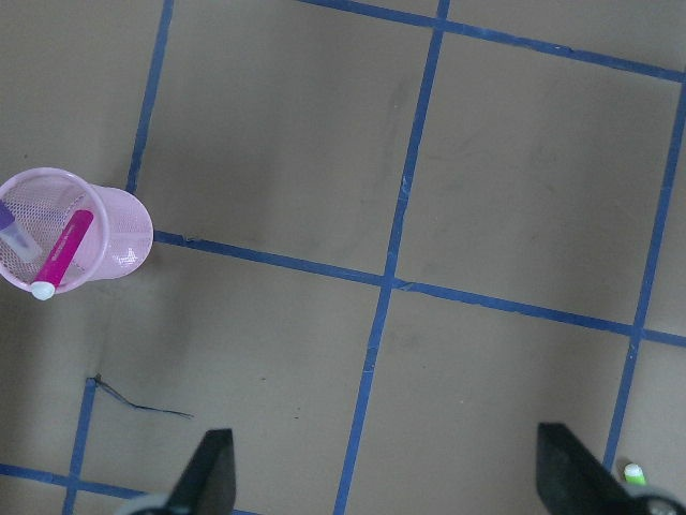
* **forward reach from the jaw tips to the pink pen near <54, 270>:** 190 millimeters
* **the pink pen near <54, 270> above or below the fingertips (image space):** above
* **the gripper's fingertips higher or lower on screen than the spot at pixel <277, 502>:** higher
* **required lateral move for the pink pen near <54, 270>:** left
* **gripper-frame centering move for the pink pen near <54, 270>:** left: 218 millimeters, up: 30 millimeters
